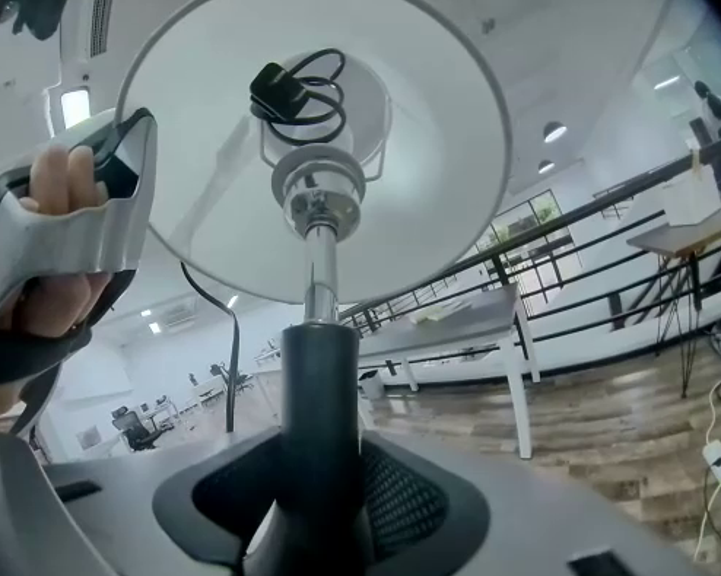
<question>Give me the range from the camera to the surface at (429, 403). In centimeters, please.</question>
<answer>Approx. 177.7 centimeters</answer>
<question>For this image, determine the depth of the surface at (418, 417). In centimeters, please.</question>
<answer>Approx. 163.0 centimeters</answer>
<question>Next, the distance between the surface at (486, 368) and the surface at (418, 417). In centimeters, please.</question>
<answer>Approx. 74.2 centimeters</answer>
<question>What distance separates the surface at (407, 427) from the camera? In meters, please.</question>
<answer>Approx. 1.552 meters</answer>
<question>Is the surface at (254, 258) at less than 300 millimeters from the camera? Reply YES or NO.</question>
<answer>YES</answer>
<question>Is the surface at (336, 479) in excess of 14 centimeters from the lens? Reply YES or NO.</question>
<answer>NO</answer>
